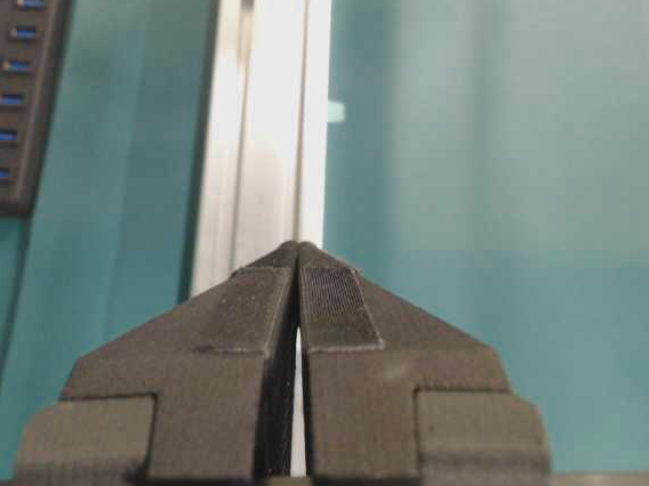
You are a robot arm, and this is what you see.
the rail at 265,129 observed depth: 0.388 meters
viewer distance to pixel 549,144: 0.405 meters
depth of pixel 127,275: 0.362 meters
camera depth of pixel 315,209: 0.379 meters
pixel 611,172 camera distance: 0.401 meters
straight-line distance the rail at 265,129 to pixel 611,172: 0.191 meters
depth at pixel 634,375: 0.363 meters
